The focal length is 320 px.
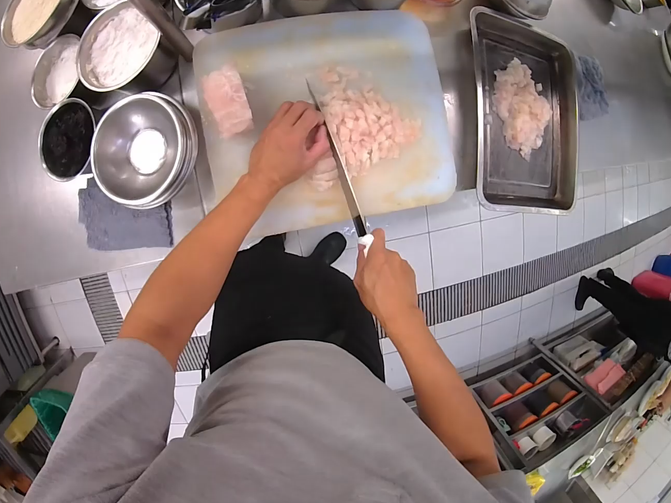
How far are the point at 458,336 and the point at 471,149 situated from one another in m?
1.35

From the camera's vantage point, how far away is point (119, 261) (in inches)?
18.98

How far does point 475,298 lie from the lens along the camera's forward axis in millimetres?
1625

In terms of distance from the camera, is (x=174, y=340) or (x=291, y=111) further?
(x=291, y=111)

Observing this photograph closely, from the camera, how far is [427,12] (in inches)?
17.36

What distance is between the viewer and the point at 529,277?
165.1 cm

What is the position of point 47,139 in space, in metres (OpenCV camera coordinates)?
(-0.473, -0.184, 0.337)

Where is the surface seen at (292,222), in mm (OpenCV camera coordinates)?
(-67, -46, 495)

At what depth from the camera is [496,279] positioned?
65.16 inches

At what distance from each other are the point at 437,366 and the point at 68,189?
2.231ft

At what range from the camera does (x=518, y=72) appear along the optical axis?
472mm

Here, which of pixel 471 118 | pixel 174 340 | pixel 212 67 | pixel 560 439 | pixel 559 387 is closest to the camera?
pixel 174 340

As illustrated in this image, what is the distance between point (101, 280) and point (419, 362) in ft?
5.02

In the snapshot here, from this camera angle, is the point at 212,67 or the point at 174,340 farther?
the point at 212,67

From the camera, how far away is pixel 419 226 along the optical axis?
1.42 metres

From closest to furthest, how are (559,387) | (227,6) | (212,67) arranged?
1. (227,6)
2. (212,67)
3. (559,387)

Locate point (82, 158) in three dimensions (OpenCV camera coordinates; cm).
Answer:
(-38.1, -14.0, 35.2)

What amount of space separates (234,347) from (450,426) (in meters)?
0.33

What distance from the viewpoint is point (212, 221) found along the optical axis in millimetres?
368

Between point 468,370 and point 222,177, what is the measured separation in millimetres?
1769

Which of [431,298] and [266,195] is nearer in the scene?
[266,195]

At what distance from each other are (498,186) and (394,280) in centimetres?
31.5

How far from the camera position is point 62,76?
12.95 inches
